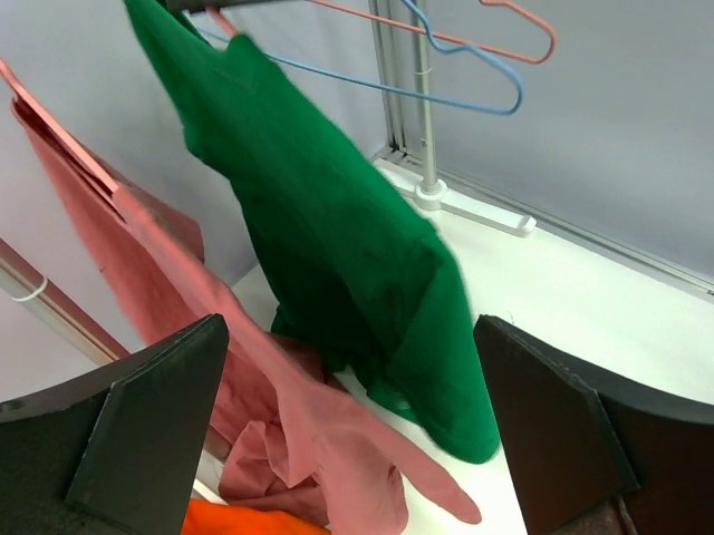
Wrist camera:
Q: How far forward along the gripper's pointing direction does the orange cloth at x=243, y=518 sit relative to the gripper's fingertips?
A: 10 mm
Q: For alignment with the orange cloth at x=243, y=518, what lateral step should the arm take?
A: left by 115 mm
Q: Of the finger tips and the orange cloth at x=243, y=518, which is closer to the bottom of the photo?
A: the orange cloth at x=243, y=518
